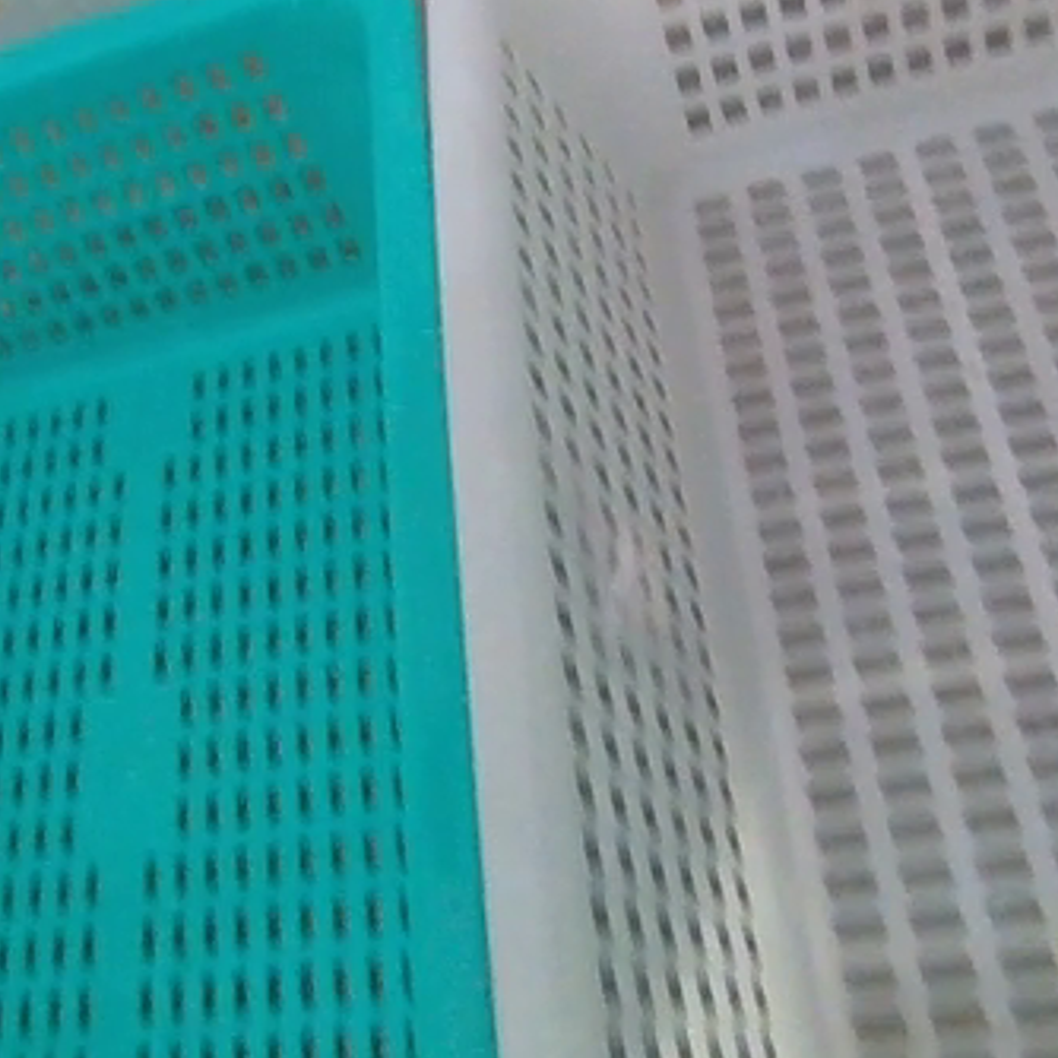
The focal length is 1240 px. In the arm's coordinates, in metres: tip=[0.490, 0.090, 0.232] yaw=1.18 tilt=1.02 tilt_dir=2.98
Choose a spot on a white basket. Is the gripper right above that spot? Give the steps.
White basket: at (945, 90)
Going straight down, the gripper lands at: (781, 1041)
Gap right in the picture ≈ 0.077 m
Gap up in the picture ≈ 0.239 m
Picture right, in the arm's axes = (cos(yaw), sin(yaw)) = (cos(1.18), sin(1.18)) = (0.381, 0.925)
Picture up, in the arm's axes = (-sin(yaw), cos(yaw)) = (-0.925, 0.381)
Move = gap right · picture right + gap up · picture up = 0.077 · (0.381, 0.925) + 0.239 · (-0.925, 0.381) = (-0.192, 0.162) m
Goal = tip + move = (0.490, 0.090) + (-0.192, 0.162) = (0.298, 0.252) m
Length of the move = √((-0.192)² + 0.162²) = 0.251 m
Lined up (within 0.02 m)? 0.251 ≥ 0.02, so no
